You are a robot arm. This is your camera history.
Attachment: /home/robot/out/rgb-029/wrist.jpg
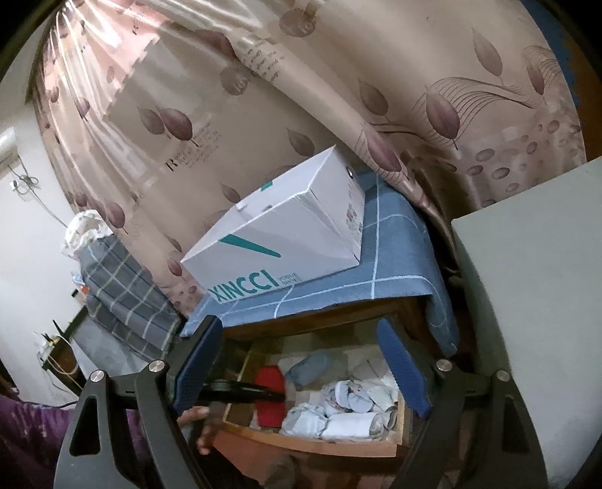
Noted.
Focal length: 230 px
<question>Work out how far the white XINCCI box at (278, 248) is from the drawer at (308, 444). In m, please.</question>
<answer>0.255 m</answer>
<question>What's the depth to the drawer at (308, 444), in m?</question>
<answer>0.215 m</answer>
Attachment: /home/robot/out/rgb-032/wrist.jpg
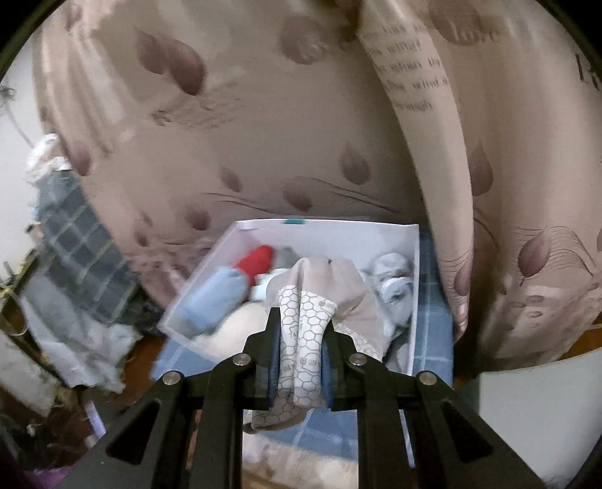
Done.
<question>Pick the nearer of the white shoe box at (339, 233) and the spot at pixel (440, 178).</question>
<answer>the spot at pixel (440, 178)</answer>
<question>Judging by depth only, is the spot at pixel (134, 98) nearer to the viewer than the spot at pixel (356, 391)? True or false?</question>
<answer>false</answer>
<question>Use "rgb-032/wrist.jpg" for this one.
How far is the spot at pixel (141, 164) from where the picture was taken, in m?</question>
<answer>0.455 m</answer>
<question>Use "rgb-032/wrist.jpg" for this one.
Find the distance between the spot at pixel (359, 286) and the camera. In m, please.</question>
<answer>0.124 m</answer>
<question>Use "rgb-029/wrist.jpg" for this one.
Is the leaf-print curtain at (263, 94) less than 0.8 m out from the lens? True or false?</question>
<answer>true</answer>
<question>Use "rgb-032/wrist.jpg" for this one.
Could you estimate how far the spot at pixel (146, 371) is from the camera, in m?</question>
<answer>0.850 m</answer>
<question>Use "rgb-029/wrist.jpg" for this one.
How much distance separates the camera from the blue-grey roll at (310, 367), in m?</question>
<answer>0.417 m</answer>
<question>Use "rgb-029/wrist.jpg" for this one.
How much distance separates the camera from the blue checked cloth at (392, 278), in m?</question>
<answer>0.222 m</answer>
